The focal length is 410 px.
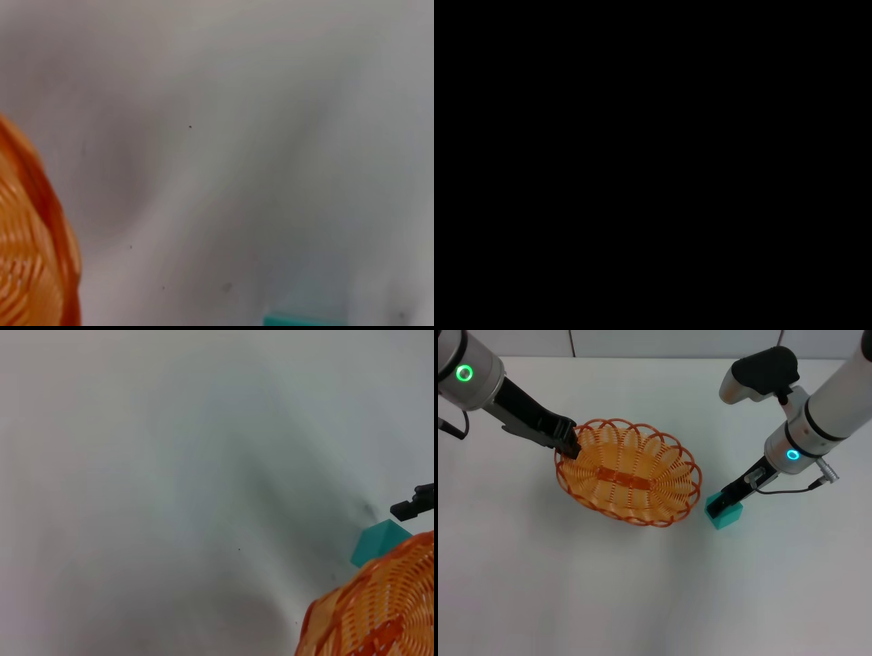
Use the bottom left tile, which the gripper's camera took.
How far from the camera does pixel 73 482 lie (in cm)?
30.0

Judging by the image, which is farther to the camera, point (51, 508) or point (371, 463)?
point (371, 463)

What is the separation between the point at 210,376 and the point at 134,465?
0.10m

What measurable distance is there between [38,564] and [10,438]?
9.2cm

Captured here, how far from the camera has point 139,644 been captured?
0.29 metres

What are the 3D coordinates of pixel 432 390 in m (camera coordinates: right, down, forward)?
(0.194, -0.096, 0.376)

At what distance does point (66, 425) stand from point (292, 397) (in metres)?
0.18

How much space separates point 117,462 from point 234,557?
0.11m

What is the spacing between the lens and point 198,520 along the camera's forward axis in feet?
1.03

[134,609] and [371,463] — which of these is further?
[371,463]

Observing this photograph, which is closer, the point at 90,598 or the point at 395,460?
the point at 90,598

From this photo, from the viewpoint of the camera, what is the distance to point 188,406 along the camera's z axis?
327 mm

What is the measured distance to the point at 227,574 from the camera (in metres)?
0.31

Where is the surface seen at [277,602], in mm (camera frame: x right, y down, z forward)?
(46, 79, 315)

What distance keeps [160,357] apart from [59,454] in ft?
0.36

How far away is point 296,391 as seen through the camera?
349 millimetres

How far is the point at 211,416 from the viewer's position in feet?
1.08

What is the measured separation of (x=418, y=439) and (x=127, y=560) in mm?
266

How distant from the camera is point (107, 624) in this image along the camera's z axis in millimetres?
288

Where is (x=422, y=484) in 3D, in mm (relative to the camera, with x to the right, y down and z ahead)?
(176, -11, 358)

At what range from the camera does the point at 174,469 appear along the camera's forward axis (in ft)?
1.04
